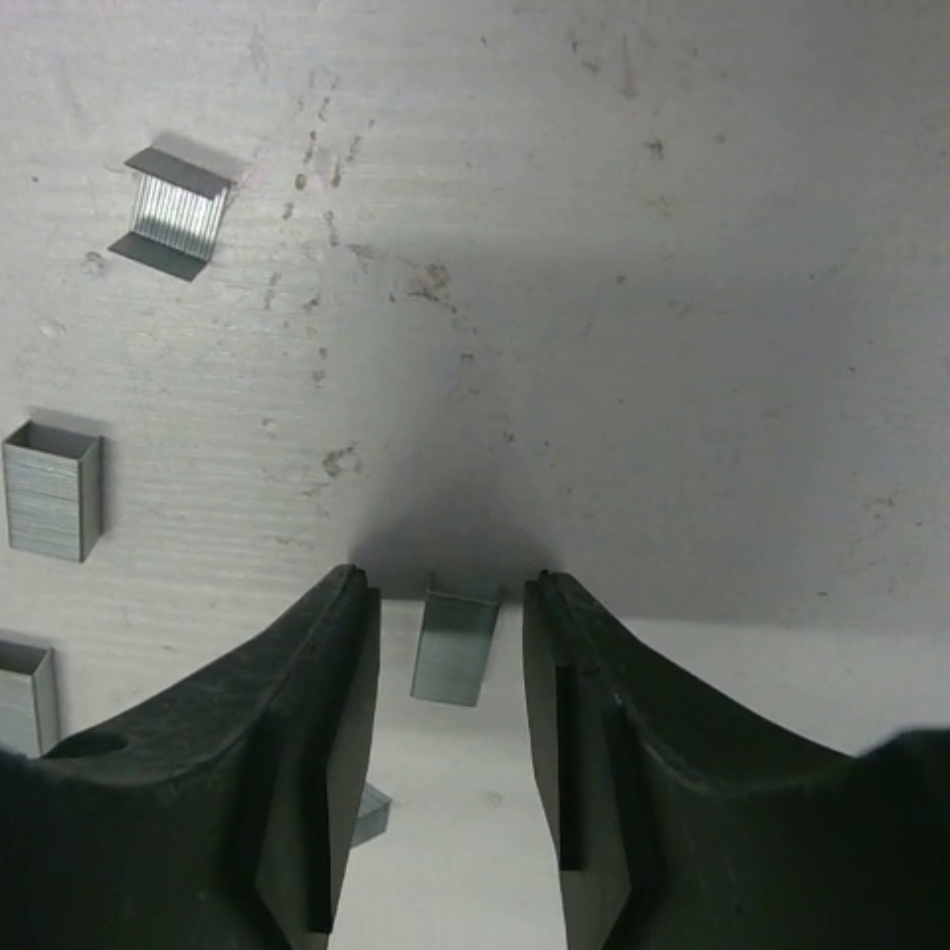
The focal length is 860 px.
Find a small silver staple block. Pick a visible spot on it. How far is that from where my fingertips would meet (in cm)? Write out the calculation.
Where the fingertips would meet: at (449, 579), depth: about 14.9 cm
Small silver staple block: at (50, 456), depth: about 13.2 cm
Ahead = object depth - fingertip depth = 13.2 - 14.9 = -1.7 cm
Right of the fingertips: about -6.1 cm
Down from the fingertips: about -2.1 cm
Straight-line distance = sqrt(ahead^2 + right^2 + down^2) = sqrt((-1.7)^2 + (-6.1)^2 + (-2.1)^2) = 6.7 cm
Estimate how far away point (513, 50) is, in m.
0.103
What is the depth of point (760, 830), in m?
0.046
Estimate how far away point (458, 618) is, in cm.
15.3
